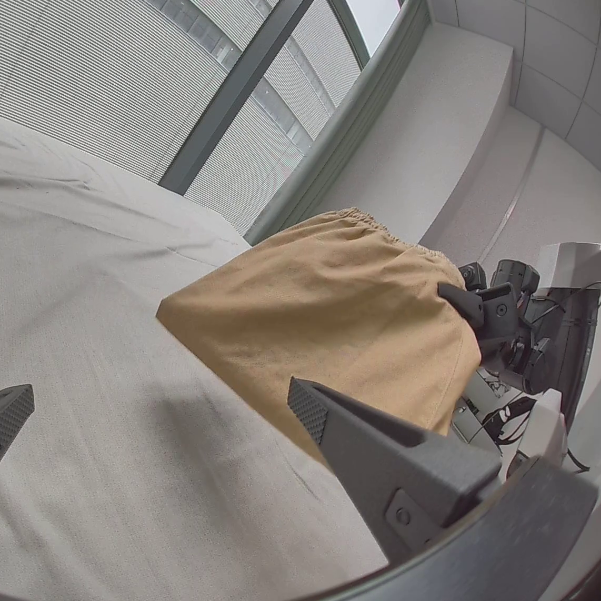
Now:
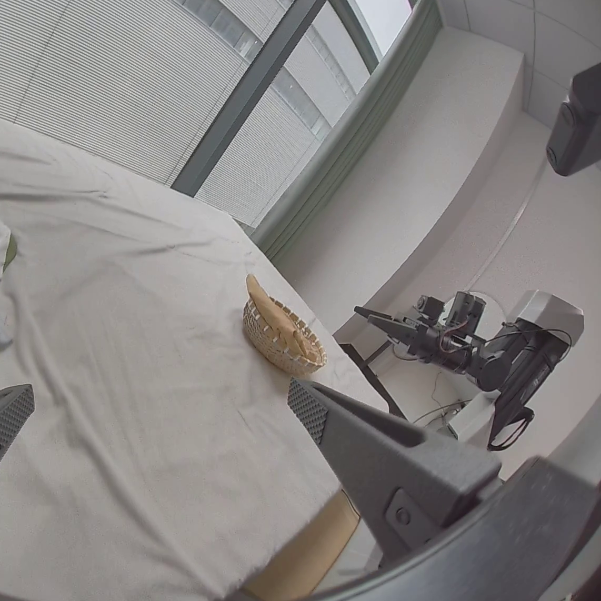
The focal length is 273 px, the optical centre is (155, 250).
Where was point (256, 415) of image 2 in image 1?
[315, 471]
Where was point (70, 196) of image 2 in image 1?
[40, 184]
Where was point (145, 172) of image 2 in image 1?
[128, 168]
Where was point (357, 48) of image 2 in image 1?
[349, 42]
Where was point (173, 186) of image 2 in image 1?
[160, 184]
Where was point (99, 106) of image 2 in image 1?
[77, 90]
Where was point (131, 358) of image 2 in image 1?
[146, 429]
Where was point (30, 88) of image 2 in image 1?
out of view
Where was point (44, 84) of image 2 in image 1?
[14, 64]
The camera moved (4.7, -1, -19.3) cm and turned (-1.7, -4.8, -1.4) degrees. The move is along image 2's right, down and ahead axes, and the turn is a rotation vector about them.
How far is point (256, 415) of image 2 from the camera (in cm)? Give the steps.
In image 1: (315, 471)
Lens distortion: too large to triangulate
Estimated depth ≈ 47.2 cm
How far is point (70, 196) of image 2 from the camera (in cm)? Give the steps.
In image 1: (40, 184)
Lens distortion: too large to triangulate
Estimated depth ≈ 76.4 cm
